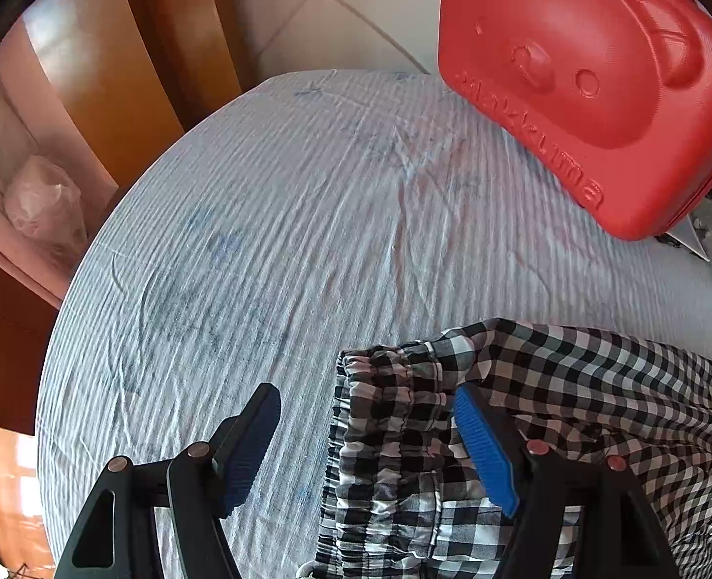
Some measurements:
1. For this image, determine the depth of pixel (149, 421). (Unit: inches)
6.2 in
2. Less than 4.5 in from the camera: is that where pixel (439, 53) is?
no
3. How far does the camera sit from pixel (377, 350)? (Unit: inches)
6.3 in
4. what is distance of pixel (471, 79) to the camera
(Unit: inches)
9.3 in
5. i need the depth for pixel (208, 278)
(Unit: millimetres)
204 mm
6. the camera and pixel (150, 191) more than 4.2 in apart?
yes
